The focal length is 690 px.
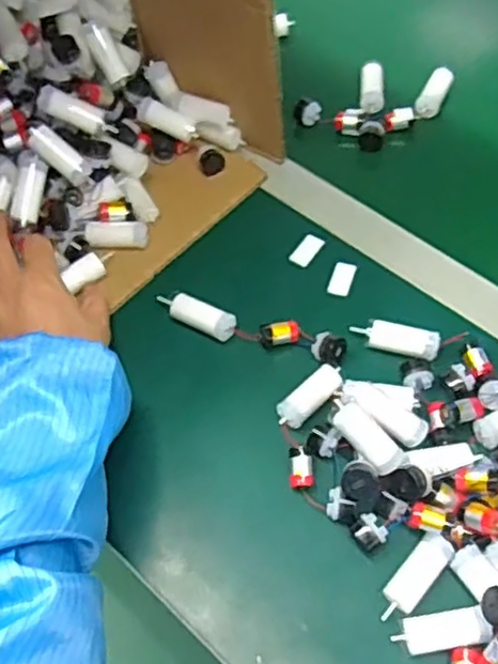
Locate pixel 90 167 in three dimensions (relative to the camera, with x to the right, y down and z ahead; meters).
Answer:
(-0.125, -0.129, 0.559)

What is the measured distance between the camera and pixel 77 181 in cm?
55.5

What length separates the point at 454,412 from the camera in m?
0.449

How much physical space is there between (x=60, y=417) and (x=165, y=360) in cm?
11.8

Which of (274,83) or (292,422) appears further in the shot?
(274,83)

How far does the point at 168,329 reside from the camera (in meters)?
0.529

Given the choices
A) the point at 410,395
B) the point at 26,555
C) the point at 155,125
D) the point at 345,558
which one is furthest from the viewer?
the point at 155,125

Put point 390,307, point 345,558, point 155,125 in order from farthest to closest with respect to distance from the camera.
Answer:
point 155,125, point 390,307, point 345,558

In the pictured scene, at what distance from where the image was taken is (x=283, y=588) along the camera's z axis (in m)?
0.421

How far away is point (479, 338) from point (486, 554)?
0.162 meters

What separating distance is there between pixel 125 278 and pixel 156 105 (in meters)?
0.161

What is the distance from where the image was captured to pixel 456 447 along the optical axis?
1.461ft

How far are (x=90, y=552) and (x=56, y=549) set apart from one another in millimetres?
36

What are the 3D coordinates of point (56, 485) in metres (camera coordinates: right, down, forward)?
(-0.105, 0.084, 0.378)

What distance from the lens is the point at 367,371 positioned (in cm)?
49.6

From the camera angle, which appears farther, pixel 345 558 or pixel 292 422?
pixel 292 422

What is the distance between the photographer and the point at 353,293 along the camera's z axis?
1.756ft

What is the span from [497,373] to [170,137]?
13.47 inches

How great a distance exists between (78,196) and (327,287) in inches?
8.28

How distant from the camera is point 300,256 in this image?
56.7 cm

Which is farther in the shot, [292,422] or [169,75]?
[169,75]

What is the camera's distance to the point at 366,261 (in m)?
0.552

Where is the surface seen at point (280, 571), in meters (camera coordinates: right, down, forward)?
(0.020, 0.150, 0.427)
